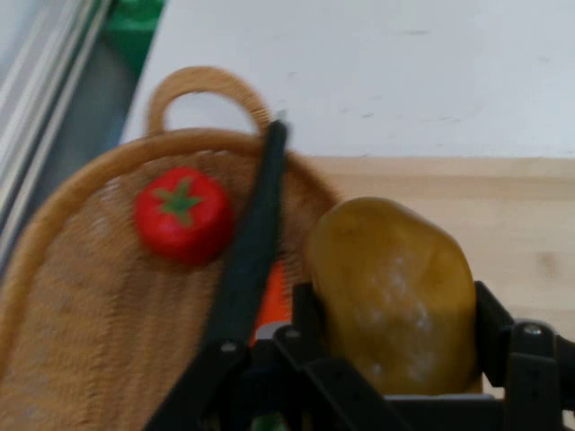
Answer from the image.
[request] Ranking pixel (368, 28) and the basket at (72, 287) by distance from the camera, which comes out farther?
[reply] pixel (368, 28)
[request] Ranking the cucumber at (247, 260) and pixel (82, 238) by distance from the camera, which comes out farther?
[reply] pixel (82, 238)
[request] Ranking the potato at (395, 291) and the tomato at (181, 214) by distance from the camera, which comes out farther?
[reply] tomato
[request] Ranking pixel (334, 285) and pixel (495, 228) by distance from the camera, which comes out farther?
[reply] pixel (495, 228)
